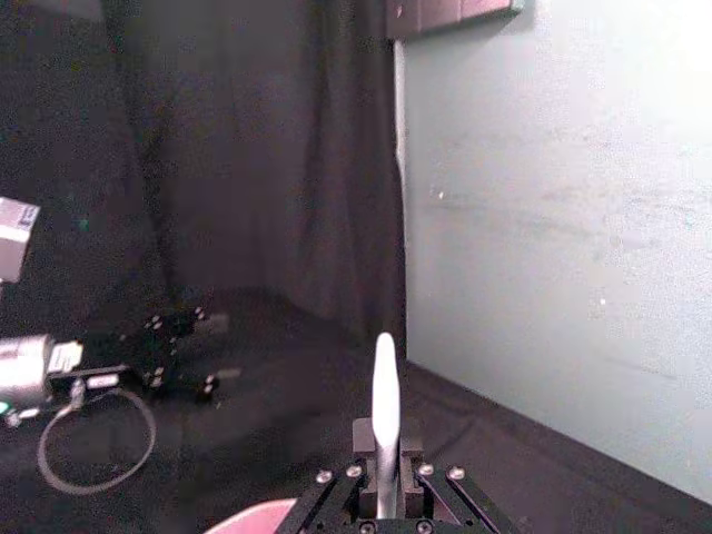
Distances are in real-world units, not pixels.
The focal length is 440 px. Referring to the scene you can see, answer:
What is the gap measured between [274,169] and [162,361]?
55.0cm

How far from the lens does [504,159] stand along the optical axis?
74.8 centimetres

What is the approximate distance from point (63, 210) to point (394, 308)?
25.42 inches

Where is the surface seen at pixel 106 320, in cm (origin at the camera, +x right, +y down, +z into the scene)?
(-44.9, 9.5, 78.4)

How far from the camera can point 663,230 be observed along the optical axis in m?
0.594

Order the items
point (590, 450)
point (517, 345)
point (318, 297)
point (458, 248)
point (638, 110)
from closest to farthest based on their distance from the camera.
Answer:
point (590, 450) → point (638, 110) → point (517, 345) → point (458, 248) → point (318, 297)

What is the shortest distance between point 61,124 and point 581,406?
958mm

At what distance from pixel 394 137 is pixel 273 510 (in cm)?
74.9

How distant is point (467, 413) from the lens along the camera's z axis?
0.479m

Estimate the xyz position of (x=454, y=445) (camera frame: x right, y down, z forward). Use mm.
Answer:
(98, 176, 433)

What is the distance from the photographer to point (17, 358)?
1.132ft

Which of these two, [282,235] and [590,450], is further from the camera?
[282,235]

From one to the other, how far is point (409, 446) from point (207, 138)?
772 millimetres

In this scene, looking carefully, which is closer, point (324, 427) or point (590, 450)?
point (590, 450)

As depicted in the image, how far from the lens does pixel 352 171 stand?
90.1 cm

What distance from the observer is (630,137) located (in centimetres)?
59.9

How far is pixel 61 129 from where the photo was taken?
26.62 inches

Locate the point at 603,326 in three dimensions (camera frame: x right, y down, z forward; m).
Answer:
(0.389, 0.092, 0.682)

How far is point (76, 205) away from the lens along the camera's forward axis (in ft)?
2.342

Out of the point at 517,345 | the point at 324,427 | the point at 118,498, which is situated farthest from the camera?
the point at 517,345

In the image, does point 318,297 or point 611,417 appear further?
point 318,297

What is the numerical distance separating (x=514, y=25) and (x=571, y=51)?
0.346 ft

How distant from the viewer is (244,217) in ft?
2.858
